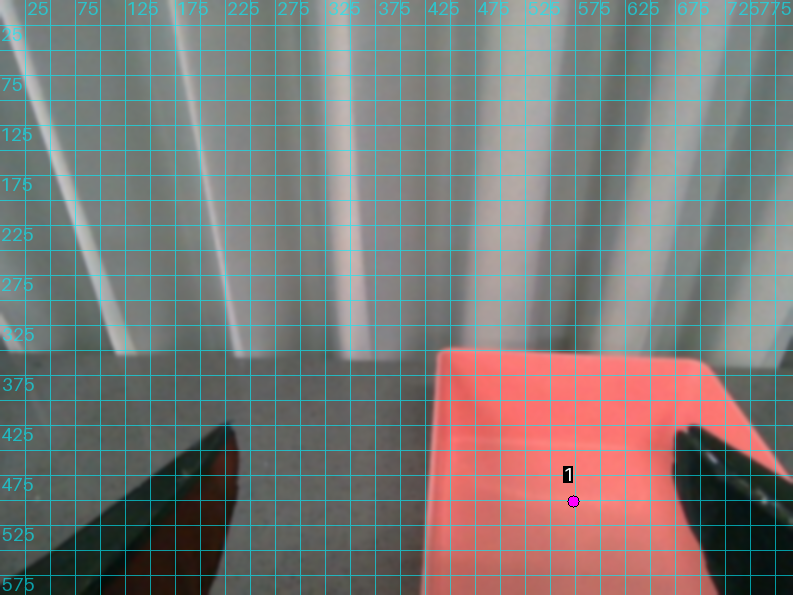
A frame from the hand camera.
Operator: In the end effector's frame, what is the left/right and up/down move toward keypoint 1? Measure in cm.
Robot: 14.3 centimeters right, 30.2 centimeters down
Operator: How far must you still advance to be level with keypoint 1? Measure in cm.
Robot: 24.8 centimeters
